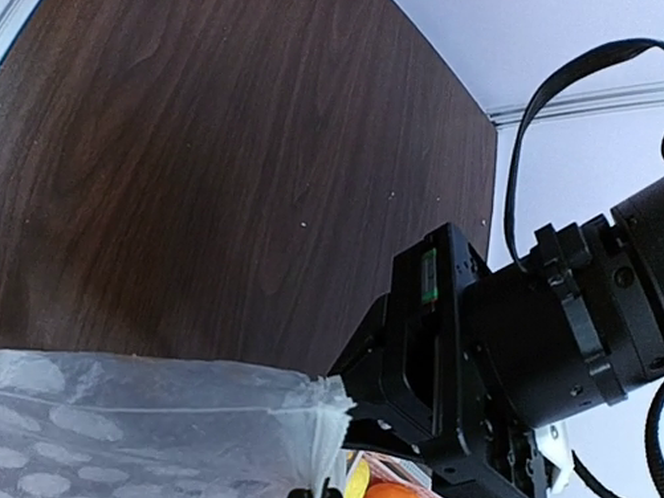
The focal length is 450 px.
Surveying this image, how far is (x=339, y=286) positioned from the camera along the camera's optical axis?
1.483 ft

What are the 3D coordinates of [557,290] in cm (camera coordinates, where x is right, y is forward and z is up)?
(6.2, 11.3, -1.1)

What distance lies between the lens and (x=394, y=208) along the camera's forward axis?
528 millimetres

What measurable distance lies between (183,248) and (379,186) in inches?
10.10

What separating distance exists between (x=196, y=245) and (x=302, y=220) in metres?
0.12

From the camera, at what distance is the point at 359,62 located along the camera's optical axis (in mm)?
493

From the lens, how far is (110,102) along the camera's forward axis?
0.28m

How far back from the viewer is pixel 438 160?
61.4 centimetres

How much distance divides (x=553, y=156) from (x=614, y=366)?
29.40 inches

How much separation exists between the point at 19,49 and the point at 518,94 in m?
0.80

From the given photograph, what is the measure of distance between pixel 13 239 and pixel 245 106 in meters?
0.22

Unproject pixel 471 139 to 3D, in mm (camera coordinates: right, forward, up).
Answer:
(229, 703, 180)

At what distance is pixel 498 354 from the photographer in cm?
12.4

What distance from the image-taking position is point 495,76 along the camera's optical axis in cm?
74.0

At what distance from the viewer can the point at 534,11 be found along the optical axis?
571 mm

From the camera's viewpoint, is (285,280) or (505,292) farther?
(285,280)

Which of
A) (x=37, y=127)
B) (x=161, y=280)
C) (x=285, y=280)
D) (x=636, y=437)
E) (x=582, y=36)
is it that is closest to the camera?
(x=37, y=127)

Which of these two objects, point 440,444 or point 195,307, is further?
point 195,307

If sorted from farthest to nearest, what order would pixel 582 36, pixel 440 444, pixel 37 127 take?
pixel 582 36, pixel 37 127, pixel 440 444

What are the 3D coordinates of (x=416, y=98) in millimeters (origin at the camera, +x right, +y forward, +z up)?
(116, 583, 205)

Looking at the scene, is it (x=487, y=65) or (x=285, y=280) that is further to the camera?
(x=487, y=65)

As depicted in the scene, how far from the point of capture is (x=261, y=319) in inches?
14.85

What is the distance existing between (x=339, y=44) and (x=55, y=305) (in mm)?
391
